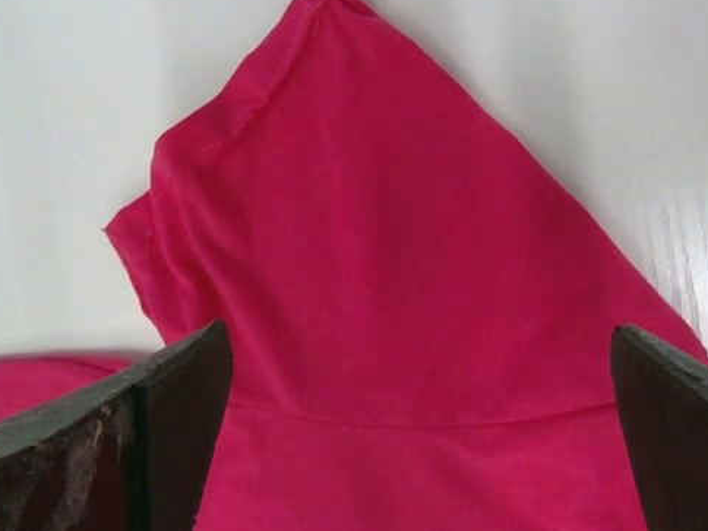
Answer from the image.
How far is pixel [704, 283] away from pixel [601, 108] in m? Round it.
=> 0.07 metres
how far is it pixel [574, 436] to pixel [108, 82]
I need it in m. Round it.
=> 0.23 metres
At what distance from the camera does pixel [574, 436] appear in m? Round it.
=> 0.23 metres
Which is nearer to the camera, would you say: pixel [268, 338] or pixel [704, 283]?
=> Pixel [704, 283]
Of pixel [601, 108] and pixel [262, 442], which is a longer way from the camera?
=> Pixel [262, 442]
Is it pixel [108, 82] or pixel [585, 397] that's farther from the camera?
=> Pixel [108, 82]
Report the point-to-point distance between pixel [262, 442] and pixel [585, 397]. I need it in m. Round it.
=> 0.13 metres
